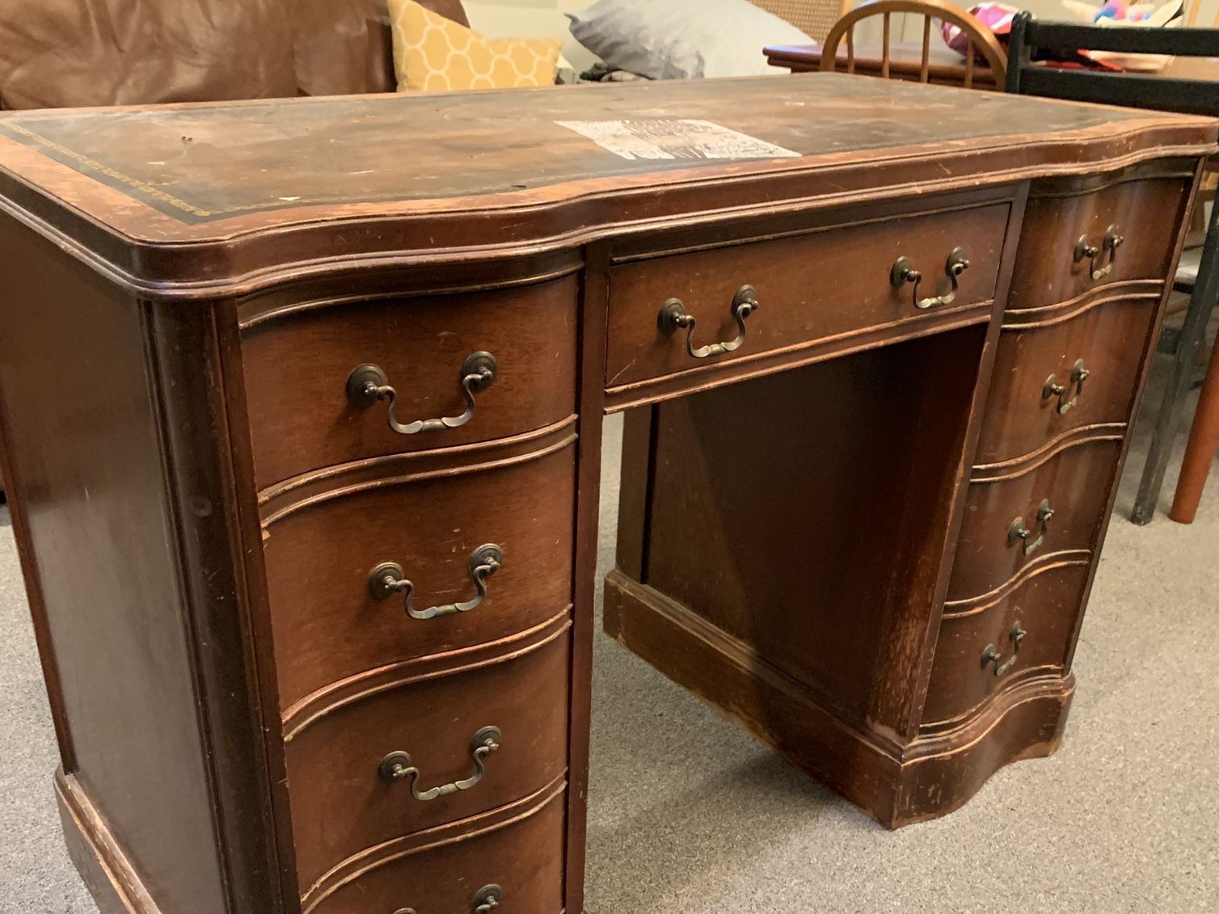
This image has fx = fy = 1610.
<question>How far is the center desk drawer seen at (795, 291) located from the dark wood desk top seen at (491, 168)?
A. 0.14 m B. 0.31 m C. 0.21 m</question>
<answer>B. 0.31 m</answer>
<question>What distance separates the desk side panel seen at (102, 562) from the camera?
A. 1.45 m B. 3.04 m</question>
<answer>A. 1.45 m</answer>
